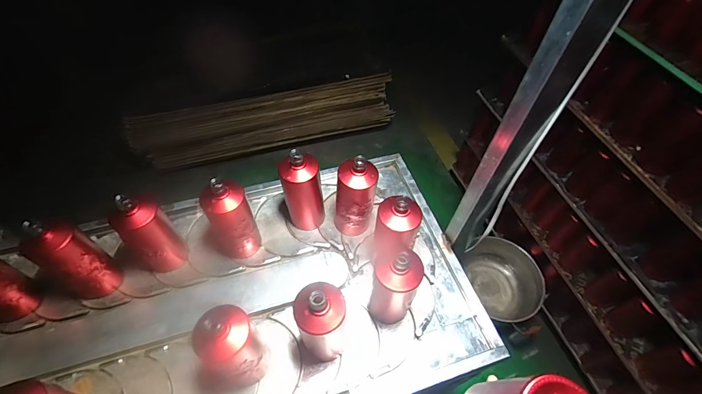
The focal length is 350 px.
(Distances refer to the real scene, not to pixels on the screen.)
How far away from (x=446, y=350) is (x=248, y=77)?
1.946 m

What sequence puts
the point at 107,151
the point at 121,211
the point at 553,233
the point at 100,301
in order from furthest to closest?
the point at 107,151 → the point at 553,233 → the point at 100,301 → the point at 121,211

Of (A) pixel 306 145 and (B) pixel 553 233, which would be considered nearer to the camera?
(B) pixel 553 233

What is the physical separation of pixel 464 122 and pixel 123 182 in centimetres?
166.2

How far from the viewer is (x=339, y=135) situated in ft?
6.176

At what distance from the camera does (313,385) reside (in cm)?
63.7

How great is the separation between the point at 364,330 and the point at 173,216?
0.511 metres

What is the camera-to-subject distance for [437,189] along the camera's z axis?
5.778ft

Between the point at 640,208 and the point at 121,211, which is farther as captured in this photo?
the point at 640,208

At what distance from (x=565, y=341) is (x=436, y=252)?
0.893m

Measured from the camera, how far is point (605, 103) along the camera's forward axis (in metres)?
0.986

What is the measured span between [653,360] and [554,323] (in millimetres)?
385

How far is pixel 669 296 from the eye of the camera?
0.935 meters

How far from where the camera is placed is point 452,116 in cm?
196.5

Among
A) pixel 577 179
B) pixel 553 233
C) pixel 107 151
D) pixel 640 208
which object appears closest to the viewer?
pixel 640 208

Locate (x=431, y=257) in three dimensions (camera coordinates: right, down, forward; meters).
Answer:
(0.179, 0.134, 0.783)

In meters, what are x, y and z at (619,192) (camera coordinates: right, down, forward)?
(0.738, -0.013, 0.961)

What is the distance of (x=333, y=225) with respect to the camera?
831 mm

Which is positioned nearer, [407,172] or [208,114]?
[407,172]

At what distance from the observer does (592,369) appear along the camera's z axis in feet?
4.012

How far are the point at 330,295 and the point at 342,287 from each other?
19.1cm

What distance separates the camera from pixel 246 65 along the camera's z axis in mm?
2120

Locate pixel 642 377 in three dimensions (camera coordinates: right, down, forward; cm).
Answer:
(83.2, 51.5, 100.2)
